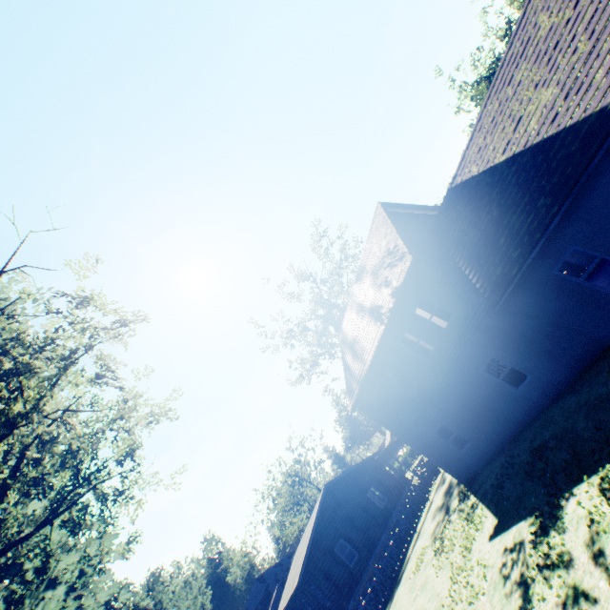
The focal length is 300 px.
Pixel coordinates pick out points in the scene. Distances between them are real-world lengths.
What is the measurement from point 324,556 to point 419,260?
22708 millimetres

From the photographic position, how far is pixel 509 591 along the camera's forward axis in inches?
302

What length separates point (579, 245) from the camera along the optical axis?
372 inches

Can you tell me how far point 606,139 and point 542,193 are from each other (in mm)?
1911

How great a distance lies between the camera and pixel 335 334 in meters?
43.5

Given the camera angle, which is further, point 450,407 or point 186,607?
point 186,607

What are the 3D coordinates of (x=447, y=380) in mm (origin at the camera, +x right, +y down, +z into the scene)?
(6690, 3558, 14320)

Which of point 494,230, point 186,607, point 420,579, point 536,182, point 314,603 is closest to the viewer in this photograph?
point 536,182

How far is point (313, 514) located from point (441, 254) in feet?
85.3

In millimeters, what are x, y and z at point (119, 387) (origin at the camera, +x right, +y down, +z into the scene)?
(-7859, 3495, 12930)

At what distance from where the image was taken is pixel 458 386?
46.2 feet

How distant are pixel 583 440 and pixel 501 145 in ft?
34.8

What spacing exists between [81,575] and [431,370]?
17.0 metres

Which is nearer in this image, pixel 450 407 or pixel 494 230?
pixel 494 230

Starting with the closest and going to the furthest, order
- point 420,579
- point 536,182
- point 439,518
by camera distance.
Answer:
point 536,182 → point 420,579 → point 439,518

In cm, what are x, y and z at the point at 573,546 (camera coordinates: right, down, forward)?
(574, 516, 652)

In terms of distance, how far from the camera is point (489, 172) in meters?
12.5

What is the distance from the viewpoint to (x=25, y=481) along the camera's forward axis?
9.08m

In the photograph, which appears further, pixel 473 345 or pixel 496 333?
pixel 473 345

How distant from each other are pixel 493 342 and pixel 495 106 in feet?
32.0

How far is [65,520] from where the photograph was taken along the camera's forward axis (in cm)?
1143

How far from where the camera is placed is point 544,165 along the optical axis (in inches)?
388

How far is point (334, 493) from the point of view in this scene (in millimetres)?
26078
